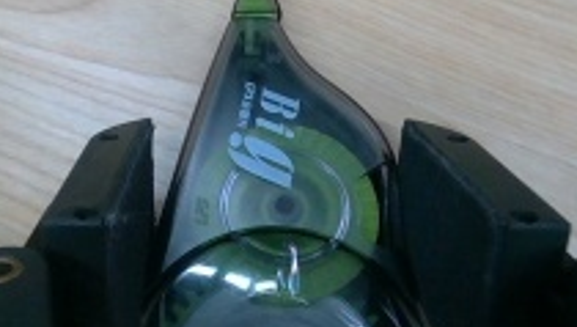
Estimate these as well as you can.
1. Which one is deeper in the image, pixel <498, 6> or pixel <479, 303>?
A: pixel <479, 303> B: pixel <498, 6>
B
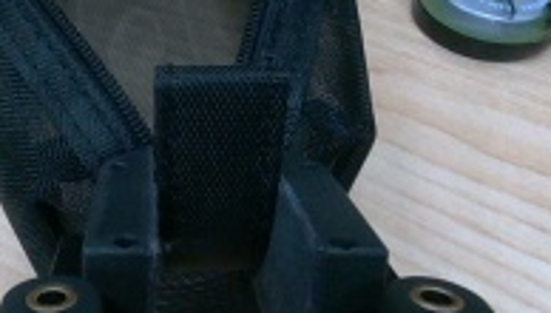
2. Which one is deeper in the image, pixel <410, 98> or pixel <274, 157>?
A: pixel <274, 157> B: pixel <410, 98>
B
